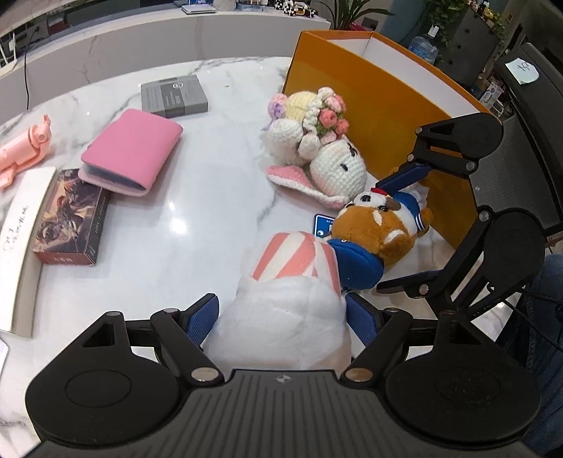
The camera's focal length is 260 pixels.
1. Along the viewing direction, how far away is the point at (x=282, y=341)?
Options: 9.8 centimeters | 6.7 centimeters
9.8 centimeters
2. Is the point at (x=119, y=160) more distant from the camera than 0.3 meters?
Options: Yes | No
No
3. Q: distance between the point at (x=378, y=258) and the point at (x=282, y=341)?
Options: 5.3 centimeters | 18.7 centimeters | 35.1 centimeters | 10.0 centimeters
10.0 centimeters
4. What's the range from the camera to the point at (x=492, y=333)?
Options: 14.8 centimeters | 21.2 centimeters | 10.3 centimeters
21.2 centimeters
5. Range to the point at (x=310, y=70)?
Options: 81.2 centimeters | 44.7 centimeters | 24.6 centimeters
24.6 centimeters
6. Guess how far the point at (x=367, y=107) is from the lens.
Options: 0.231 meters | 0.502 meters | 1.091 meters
0.231 meters
